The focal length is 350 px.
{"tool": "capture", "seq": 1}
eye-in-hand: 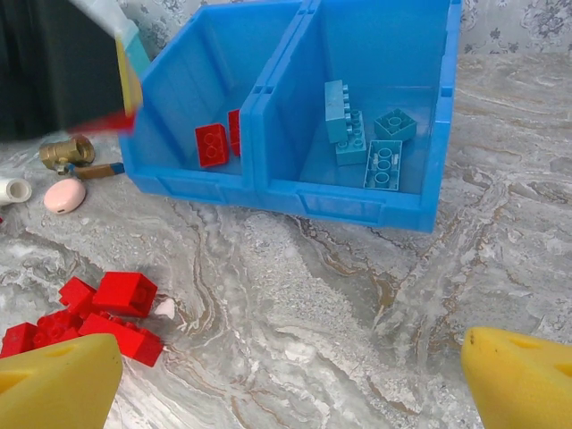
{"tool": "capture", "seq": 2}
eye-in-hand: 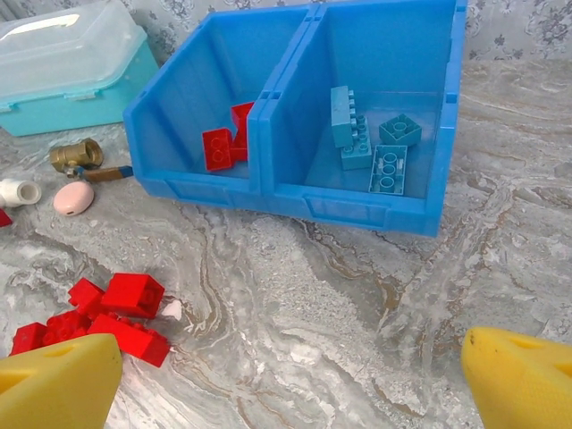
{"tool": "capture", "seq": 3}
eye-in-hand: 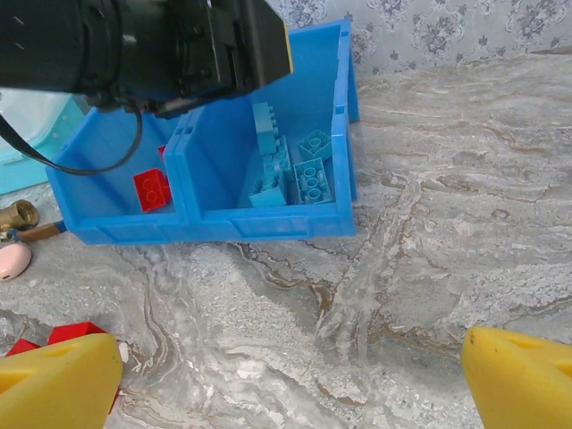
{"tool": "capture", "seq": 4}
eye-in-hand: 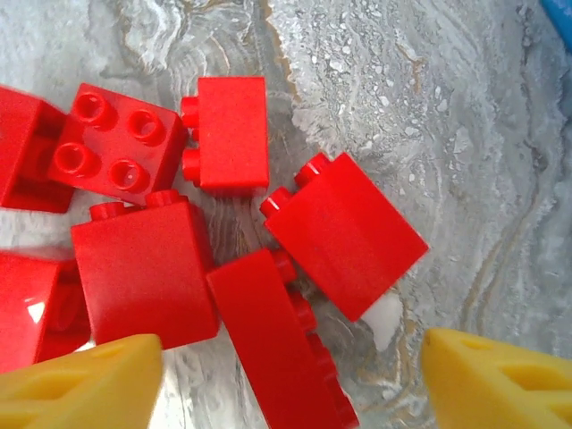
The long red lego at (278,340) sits 3.8 inches from the camera.
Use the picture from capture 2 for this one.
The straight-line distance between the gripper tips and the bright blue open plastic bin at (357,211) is 8.5 inches.
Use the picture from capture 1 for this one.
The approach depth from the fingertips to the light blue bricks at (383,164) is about 10.4 inches.
